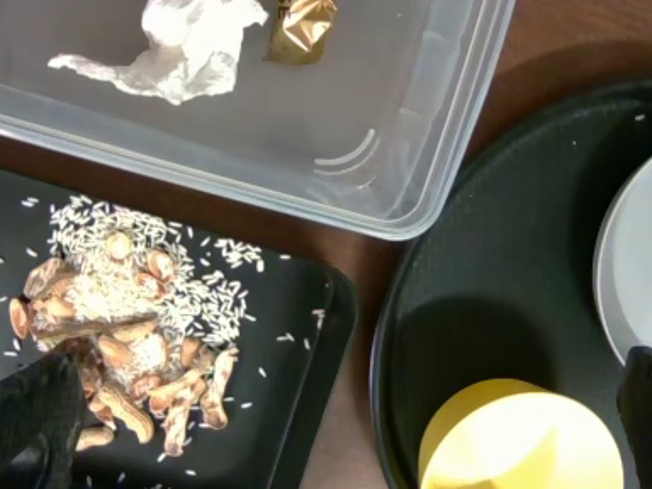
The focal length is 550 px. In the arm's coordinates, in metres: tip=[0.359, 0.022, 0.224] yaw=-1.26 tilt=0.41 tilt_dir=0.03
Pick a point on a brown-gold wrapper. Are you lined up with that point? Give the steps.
Brown-gold wrapper: pixel (299, 28)
Where the gripper would land: (306, 216)
Error right in the picture ≈ -0.005 m
Error up in the picture ≈ 0.105 m
Picture right, in the arm's axes = (cos(yaw), sin(yaw)) = (cos(-1.26), sin(-1.26)) = (0.306, -0.952)
Picture up, in the arm's axes = (-sin(yaw), cos(yaw)) = (0.952, 0.306)
Move = error right × picture right + error up × picture up = -0.005 × (0.306, -0.952) + 0.105 × (0.952, 0.306) = (0.098, 0.037) m
Goal = tip + move = (0.359, 0.022) + (0.098, 0.037) = (0.457, 0.059) m
Length of the move = √(0.098² + 0.037²) = 0.105 m
Lined up (within 0.02 m)? 0.105 ≥ 0.02, so no
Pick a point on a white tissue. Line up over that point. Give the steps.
White tissue: pixel (202, 7)
Where the gripper would land: (306, 216)
Error right in the picture ≈ -0.051 m
Error up in the picture ≈ 0.108 m
Picture right, in the arm's axes = (cos(yaw), sin(yaw)) = (cos(-1.26), sin(-1.26)) = (0.306, -0.952)
Picture up, in the arm's axes = (-sin(yaw), cos(yaw)) = (0.952, 0.306)
Move = error right × picture right + error up × picture up = -0.051 × (0.306, -0.952) + 0.108 × (0.952, 0.306) = (0.087, 0.082) m
Goal = tip + move = (0.359, 0.022) + (0.087, 0.082) = (0.446, 0.104) m
Length of the move = √(0.087² + 0.082²) = 0.120 m
Lined up to begin with (within 0.02 m)? 0.120 ≥ 0.02, so no
